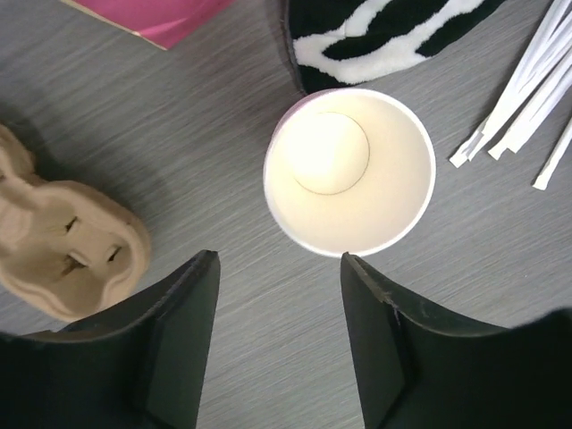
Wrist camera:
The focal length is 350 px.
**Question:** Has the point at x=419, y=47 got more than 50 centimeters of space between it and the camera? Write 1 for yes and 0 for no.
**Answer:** 0

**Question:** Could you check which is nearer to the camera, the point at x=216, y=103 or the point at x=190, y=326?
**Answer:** the point at x=190, y=326

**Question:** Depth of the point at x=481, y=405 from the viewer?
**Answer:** 5.1 centimeters

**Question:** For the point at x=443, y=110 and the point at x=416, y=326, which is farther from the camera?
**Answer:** the point at x=443, y=110

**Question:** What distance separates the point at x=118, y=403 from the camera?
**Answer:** 6.3 centimeters

